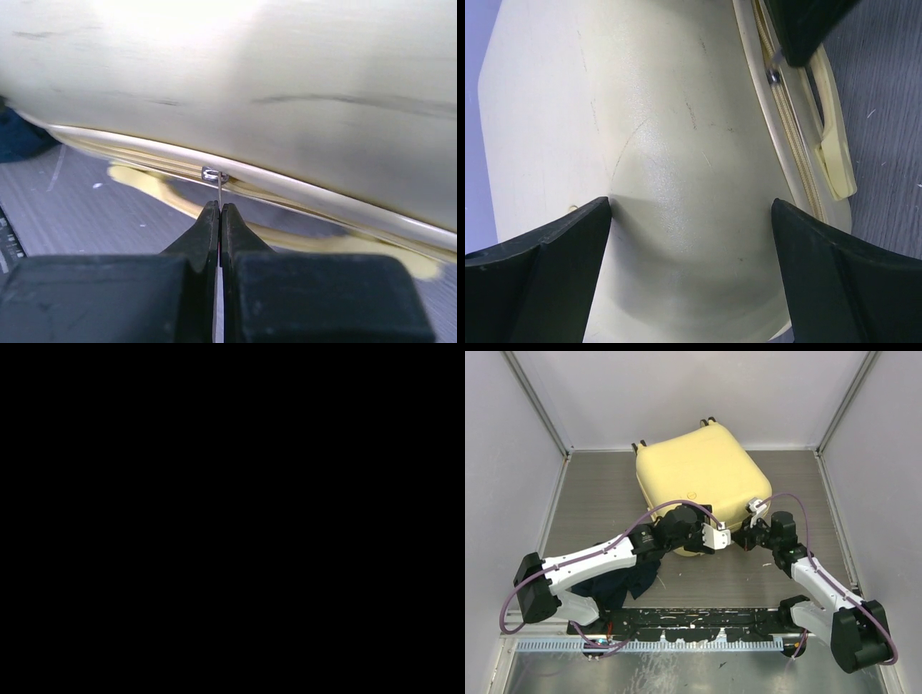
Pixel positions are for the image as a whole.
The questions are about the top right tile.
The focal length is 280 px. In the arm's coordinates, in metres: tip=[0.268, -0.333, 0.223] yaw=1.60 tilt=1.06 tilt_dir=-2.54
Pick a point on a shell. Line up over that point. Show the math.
Shell: at (665, 129)
Spot straight below the gripper: (689, 204)
Gap right in the image ~ -0.017 m
Gap up in the image ~ 0.041 m
Image right, in the arm's axes = (cos(yaw), sin(yaw)) = (cos(1.60), sin(1.60)) = (-0.029, 1.000)
Image up, in the arm's axes = (-sin(yaw), cos(yaw)) = (-1.000, -0.029)
Move = gap right * image right + gap up * image up = -0.017 * (-0.029, 1.000) + 0.041 * (-1.000, -0.029) = (-0.041, -0.018) m
New position = tip + move = (0.268, -0.333) + (-0.041, -0.018) = (0.227, -0.351) m
Distance to move = sqrt((-0.041)**2 + (-0.018)**2) = 0.045 m
Lined up to begin with (within 0.02 m)? 0.045 >= 0.02, so no
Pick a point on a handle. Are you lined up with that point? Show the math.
Handle: at (833, 143)
Spot straight below the gripper: (689, 204)
Gap right in the image ~ 0.034 m
Gap up in the image ~ 0.036 m
Image right, in the arm's axes = (cos(yaw), sin(yaw)) = (cos(1.60), sin(1.60)) = (-0.029, 1.000)
Image up, in the arm's axes = (-sin(yaw), cos(yaw)) = (-1.000, -0.029)
Move = gap right * image right + gap up * image up = 0.034 * (-0.029, 1.000) + 0.036 * (-1.000, -0.029) = (-0.037, 0.033) m
New position = tip + move = (0.268, -0.333) + (-0.037, 0.033) = (0.231, -0.300) m
Distance to move = sqrt((-0.037)**2 + 0.033**2) = 0.050 m
Lined up (within 0.02 m)? 0.050 >= 0.02, so no
